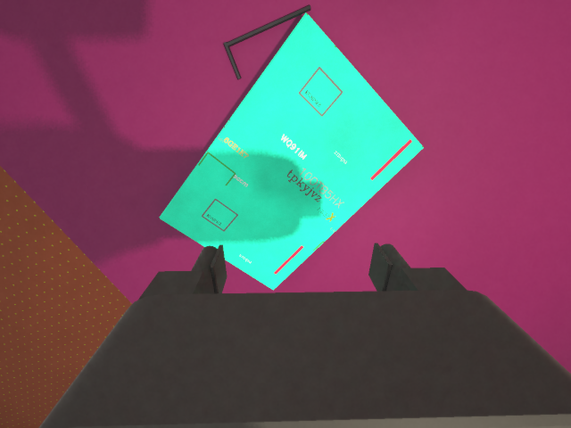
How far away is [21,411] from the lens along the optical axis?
1360 mm

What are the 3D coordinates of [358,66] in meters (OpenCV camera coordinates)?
(0.058, -0.117, 0.186)

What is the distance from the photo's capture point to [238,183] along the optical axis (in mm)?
210

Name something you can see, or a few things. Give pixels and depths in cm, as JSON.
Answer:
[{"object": "book", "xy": [292, 160], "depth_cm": 20.4}, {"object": "hex key", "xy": [259, 31], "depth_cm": 17.2}]

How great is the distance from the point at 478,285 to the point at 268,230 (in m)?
0.27

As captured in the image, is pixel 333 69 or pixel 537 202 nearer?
pixel 333 69

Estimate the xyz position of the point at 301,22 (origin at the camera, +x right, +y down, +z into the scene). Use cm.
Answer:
(1.1, -13.4, 16.4)

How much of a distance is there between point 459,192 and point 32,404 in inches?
88.45

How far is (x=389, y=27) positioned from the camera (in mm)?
176

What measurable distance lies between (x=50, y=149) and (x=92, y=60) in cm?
8.7

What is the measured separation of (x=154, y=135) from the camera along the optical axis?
20.1 centimetres

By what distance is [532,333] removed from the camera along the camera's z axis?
1.075 ft

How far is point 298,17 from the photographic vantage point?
6.77 inches

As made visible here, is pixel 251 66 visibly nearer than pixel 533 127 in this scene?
Yes

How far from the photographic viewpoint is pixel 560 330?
0.33 m

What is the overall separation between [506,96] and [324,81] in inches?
6.29

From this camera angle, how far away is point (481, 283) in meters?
0.29

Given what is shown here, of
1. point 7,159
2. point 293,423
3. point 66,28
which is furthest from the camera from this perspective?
point 7,159
